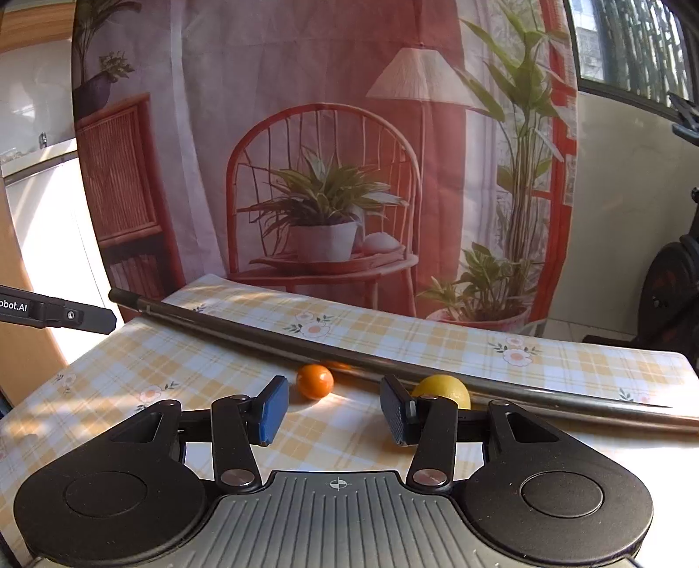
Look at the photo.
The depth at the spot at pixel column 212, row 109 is 51.2cm.
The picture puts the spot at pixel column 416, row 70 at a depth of 51.7cm.
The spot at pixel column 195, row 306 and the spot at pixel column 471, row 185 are 63.2cm apart.
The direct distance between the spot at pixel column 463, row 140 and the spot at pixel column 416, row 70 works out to 18.6cm.
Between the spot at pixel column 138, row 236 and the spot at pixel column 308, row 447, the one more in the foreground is the spot at pixel column 308, row 447.
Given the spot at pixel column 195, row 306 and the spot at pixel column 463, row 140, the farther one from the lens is the spot at pixel column 463, row 140.
